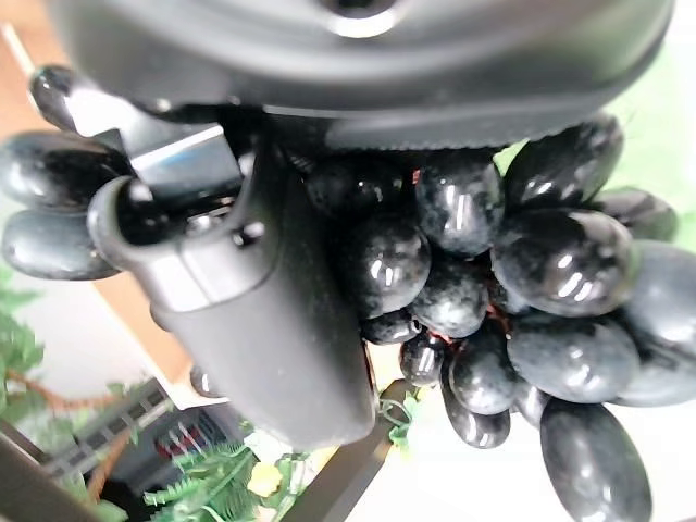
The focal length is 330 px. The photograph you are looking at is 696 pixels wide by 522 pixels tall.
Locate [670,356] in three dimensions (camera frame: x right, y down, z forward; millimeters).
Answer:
(70, 19, 70)

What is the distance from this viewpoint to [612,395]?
7.1 cm

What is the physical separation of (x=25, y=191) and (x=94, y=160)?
0.049ft

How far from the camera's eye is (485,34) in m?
0.037

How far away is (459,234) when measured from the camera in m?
0.071

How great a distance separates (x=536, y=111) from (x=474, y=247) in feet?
0.104

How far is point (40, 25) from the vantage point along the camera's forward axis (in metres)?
0.170

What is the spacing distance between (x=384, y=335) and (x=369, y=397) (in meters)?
0.018

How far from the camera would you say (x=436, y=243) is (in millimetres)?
75

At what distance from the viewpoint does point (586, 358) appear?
6.7 centimetres

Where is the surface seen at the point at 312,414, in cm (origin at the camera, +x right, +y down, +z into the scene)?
(-0.8, 3.4, 7.7)

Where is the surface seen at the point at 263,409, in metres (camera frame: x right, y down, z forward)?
(-0.018, 0.031, 0.072)

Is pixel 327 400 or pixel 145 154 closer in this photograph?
pixel 145 154

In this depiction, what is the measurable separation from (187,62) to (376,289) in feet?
0.168

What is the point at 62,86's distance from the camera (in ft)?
0.276

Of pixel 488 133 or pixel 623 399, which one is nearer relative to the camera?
pixel 488 133

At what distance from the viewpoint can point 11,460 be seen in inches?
4.76

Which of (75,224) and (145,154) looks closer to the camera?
(145,154)

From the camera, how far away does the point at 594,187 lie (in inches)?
2.79

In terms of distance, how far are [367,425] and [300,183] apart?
0.227 feet

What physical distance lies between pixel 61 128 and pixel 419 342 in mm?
121
